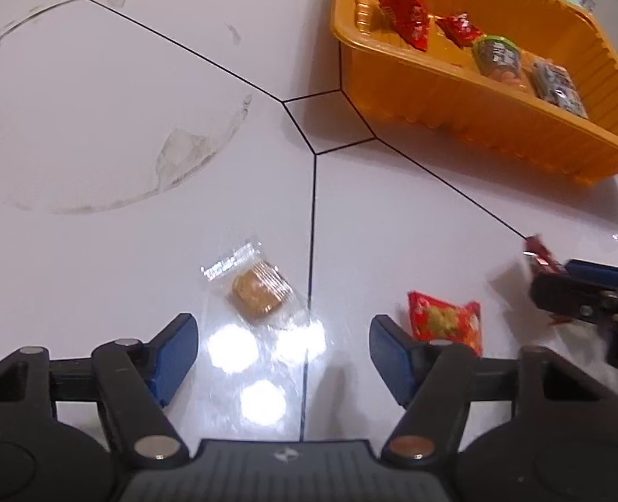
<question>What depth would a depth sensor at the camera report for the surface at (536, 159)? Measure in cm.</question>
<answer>approximately 28.8 centimetres</answer>
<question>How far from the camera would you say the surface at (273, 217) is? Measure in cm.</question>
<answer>approximately 22.6 centimetres</answer>
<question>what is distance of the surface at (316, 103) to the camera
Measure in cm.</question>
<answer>approximately 27.0 centimetres</answer>
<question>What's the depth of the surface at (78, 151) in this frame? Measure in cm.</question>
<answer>approximately 21.8 centimetres</answer>
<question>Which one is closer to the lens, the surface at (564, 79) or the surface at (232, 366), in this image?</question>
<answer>the surface at (232, 366)</answer>
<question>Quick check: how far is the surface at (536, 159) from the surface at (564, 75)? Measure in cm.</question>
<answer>approximately 11.9 centimetres</answer>
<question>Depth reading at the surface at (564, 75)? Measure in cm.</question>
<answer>approximately 32.6 centimetres</answer>
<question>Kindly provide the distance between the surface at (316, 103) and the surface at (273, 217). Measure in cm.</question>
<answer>approximately 9.2 centimetres</answer>
